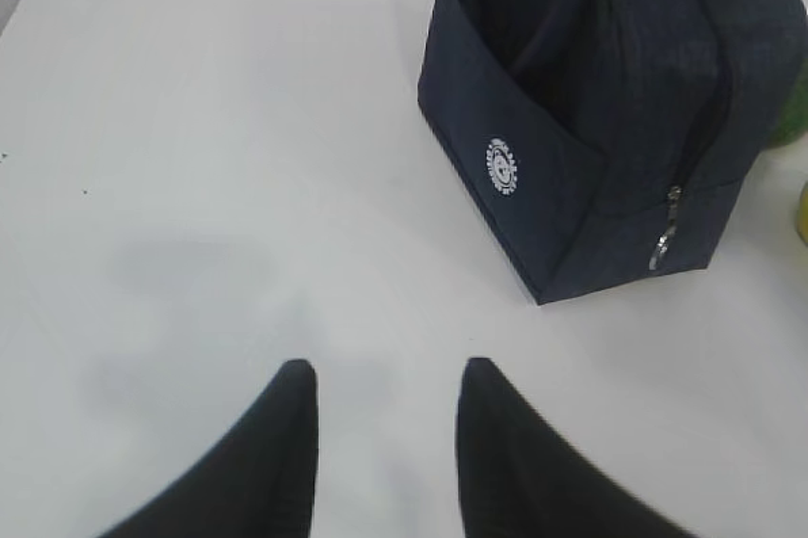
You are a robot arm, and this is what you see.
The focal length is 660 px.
Q1. Q: lateral offset of the small round white logo from the end effector's fingertips.
A1. 7.1 centimetres right

Q2. The small round white logo: how far in front of the fingers, along the direction the hand points?
A2. 28.8 centimetres

